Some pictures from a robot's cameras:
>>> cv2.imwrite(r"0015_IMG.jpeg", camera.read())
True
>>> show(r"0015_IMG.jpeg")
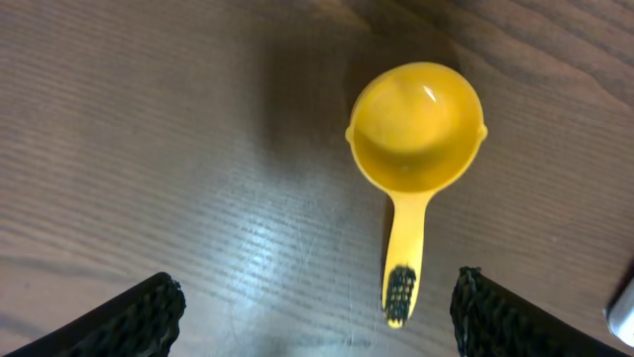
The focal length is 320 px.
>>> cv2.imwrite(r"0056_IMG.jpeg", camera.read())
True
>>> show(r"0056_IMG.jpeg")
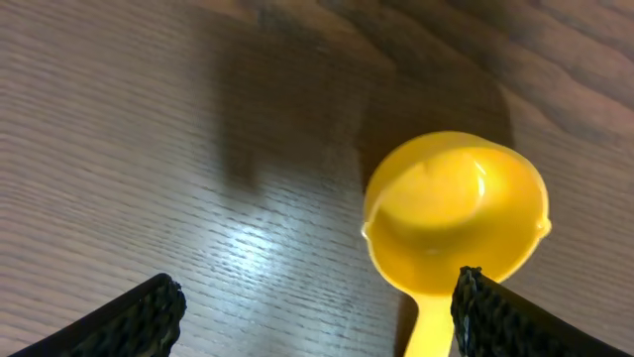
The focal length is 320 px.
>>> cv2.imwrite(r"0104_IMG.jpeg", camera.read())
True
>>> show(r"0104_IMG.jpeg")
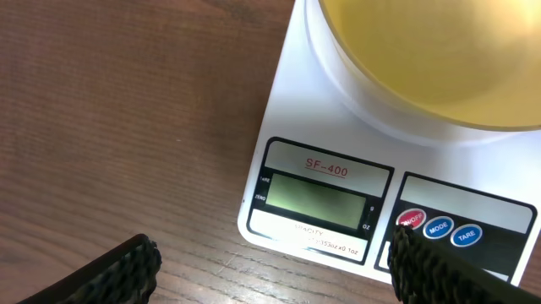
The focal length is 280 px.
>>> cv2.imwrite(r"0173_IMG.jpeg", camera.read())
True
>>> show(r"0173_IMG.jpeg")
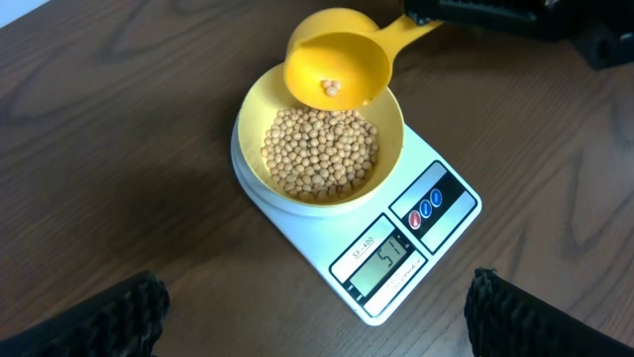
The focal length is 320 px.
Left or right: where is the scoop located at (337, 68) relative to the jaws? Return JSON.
{"result": "right"}
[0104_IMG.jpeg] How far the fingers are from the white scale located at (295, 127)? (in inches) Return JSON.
{"result_in": 2.8}
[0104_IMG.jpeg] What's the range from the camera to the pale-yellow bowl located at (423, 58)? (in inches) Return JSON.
{"result_in": 5.1}
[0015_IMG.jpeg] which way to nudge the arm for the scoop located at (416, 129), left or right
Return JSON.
{"result": "right"}
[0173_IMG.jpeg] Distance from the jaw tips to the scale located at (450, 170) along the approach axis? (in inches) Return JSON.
{"result_in": 8.0}
